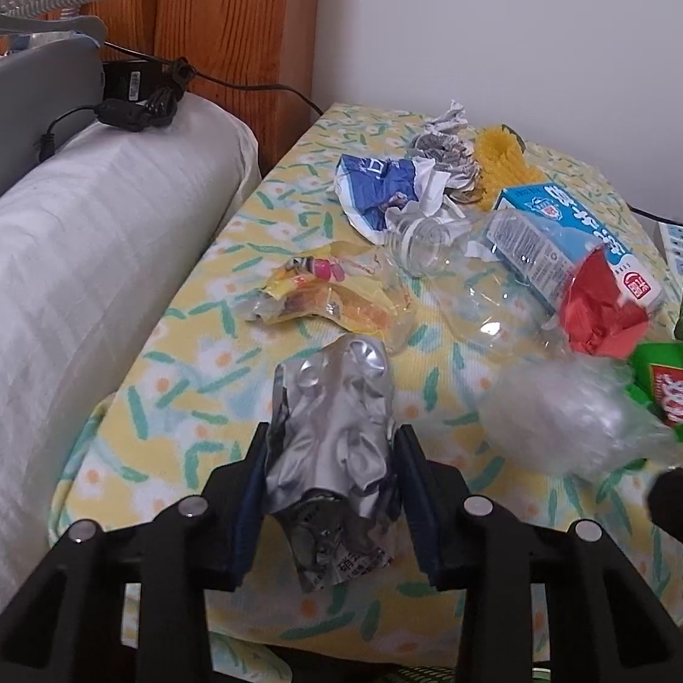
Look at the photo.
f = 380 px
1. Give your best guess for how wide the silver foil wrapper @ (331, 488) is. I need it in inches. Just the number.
1.3
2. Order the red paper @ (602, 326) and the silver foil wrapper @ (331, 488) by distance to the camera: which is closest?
silver foil wrapper
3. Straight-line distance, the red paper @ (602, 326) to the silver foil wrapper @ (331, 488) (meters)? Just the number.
0.124
